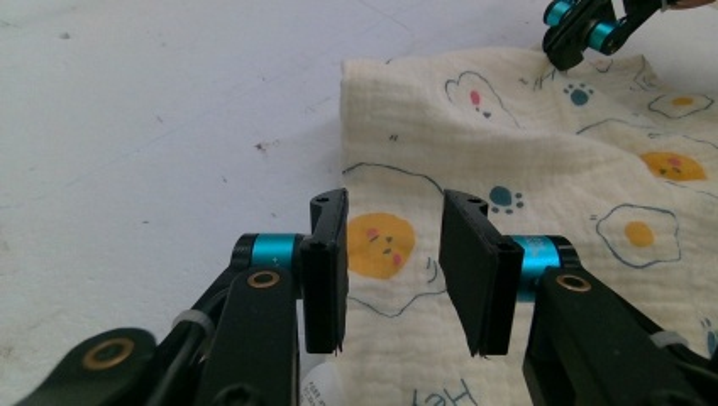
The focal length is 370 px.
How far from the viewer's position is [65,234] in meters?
0.152

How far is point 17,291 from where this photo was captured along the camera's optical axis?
5.38 inches

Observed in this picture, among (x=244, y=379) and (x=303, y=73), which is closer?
(x=244, y=379)

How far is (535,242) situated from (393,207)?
10.1 cm

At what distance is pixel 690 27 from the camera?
35.4cm

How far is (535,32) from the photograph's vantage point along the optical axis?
31.0 centimetres

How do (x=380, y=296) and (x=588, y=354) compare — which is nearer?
(x=588, y=354)

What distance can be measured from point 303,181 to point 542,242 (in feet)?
0.411

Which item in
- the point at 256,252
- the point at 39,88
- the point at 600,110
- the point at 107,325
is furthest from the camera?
the point at 600,110

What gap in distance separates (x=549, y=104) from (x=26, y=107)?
0.958 feet

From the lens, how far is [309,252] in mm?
74

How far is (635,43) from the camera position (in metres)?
0.322

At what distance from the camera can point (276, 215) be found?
6.72 inches

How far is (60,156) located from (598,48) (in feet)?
0.946

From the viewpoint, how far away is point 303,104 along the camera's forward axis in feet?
0.715

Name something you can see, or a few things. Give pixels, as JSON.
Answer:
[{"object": "cloth", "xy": [549, 144]}]

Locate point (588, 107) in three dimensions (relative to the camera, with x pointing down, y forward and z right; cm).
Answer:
(-6.0, 23.0, 14.4)

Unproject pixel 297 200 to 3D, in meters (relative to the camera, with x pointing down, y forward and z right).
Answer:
(-0.001, 0.177, -0.030)
